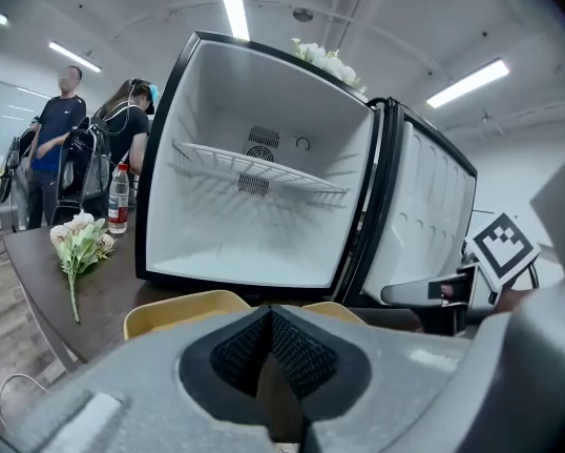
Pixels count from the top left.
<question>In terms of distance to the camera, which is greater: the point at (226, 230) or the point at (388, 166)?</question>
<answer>the point at (226, 230)</answer>
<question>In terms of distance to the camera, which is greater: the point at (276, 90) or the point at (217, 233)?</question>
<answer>the point at (217, 233)</answer>
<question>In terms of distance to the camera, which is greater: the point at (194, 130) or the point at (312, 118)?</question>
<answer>the point at (312, 118)</answer>
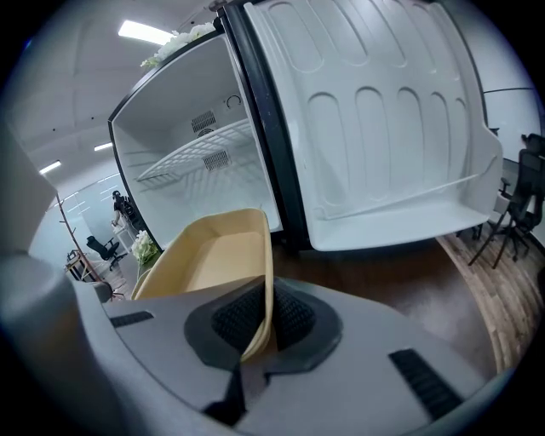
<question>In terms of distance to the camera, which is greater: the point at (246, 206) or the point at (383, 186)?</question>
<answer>the point at (246, 206)</answer>
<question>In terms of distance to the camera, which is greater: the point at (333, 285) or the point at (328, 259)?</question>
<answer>the point at (328, 259)</answer>
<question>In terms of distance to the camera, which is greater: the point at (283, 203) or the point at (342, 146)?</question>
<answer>the point at (283, 203)</answer>
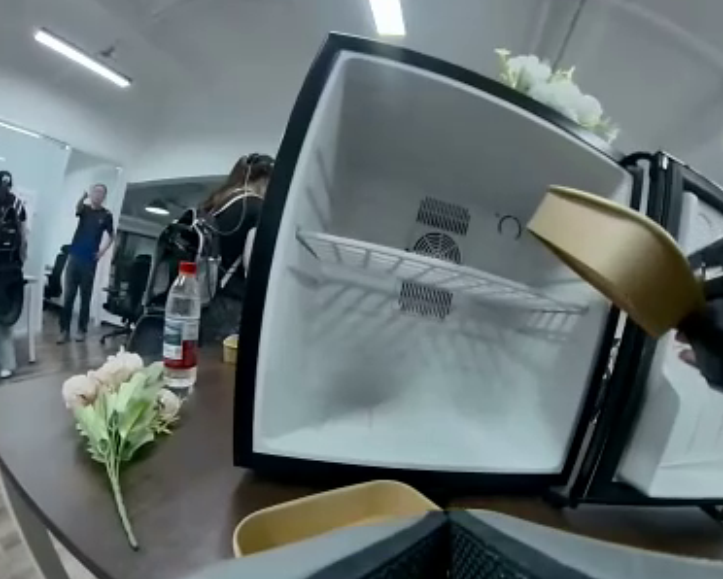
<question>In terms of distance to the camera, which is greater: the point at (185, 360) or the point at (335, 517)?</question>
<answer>the point at (185, 360)</answer>
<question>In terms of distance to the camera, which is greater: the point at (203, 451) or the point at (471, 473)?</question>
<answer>the point at (203, 451)</answer>
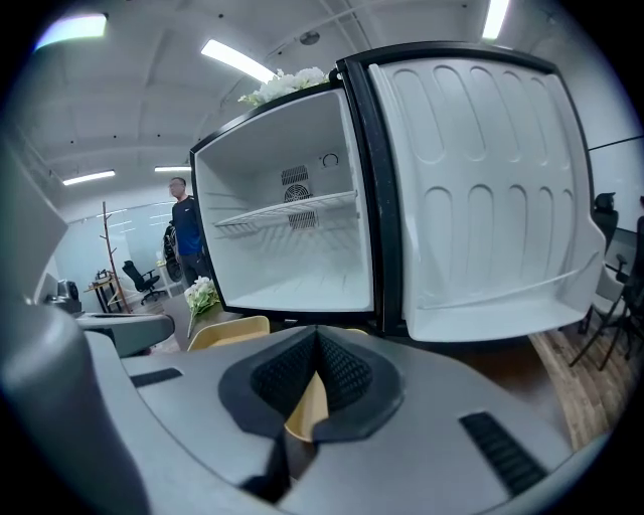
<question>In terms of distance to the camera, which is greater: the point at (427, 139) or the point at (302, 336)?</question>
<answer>the point at (427, 139)</answer>
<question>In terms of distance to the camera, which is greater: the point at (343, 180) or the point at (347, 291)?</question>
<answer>the point at (343, 180)</answer>
